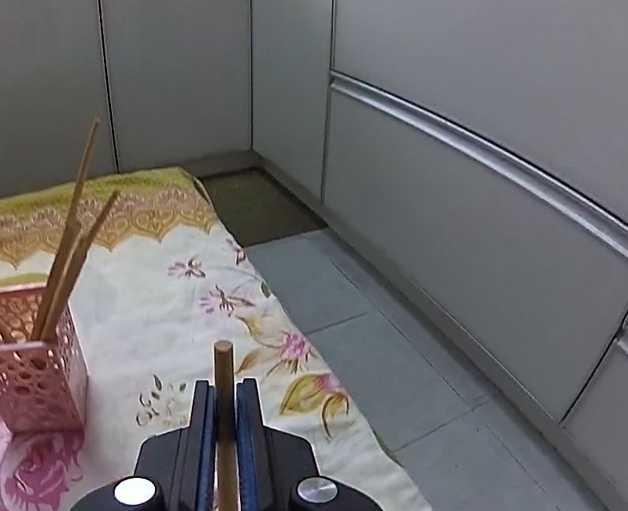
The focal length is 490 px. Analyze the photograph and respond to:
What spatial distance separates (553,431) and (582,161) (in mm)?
415

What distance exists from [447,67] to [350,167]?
358 millimetres

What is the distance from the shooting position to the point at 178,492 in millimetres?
77

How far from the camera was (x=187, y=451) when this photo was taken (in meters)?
0.088

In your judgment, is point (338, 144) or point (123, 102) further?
point (123, 102)

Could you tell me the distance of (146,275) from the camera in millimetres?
516

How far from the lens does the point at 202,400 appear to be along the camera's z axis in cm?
10.7

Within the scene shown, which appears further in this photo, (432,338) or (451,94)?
(432,338)

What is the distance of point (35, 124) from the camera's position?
1.035m

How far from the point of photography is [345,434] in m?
0.368

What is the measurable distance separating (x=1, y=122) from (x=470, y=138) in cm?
104.2

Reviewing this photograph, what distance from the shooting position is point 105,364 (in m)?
0.405

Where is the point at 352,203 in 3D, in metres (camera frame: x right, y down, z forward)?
(0.084, -0.112, 1.050)

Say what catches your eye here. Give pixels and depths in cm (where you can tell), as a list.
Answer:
- floral desk [155, 261]: 53.8 cm
- bamboo chopstick [226, 505]

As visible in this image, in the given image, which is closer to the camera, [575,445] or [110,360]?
[110,360]

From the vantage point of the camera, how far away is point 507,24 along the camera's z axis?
584mm

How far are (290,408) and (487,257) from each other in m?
0.482

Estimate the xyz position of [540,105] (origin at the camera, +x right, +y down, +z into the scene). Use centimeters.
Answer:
(31.3, -20.1, 58.7)
